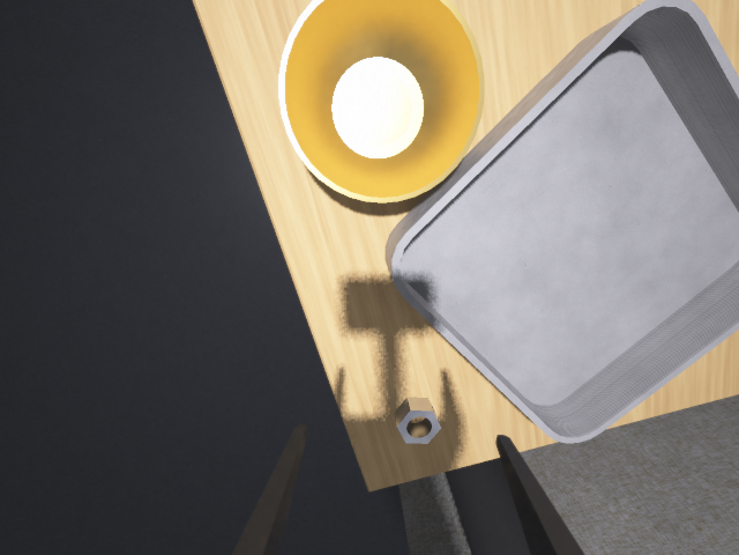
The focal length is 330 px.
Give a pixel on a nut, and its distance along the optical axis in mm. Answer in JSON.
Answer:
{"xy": [420, 428], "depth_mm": 282}

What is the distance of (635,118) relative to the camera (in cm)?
22.4

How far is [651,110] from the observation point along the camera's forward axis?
22.4 cm

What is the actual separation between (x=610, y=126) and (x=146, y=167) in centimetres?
118.7

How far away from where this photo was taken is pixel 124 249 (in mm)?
1084

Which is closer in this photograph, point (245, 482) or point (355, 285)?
point (355, 285)

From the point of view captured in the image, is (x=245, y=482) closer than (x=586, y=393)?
No

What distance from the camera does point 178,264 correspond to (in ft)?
3.636

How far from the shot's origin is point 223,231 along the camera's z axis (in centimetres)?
108.7

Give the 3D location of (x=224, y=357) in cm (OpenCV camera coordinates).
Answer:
(-53.2, 29.5, 121.5)

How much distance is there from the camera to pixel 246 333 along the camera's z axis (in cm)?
119.3

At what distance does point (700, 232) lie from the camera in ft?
0.822

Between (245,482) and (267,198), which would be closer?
(267,198)

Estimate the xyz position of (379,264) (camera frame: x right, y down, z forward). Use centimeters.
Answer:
(0.7, -1.0, 24.6)

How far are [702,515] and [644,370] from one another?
1.551 feet

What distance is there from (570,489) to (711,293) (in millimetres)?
492

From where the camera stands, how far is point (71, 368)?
1.192 metres

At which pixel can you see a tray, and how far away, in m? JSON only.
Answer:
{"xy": [591, 226], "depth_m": 0.244}

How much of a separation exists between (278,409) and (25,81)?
1.286 meters

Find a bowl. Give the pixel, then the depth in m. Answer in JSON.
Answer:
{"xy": [381, 94], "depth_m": 0.211}
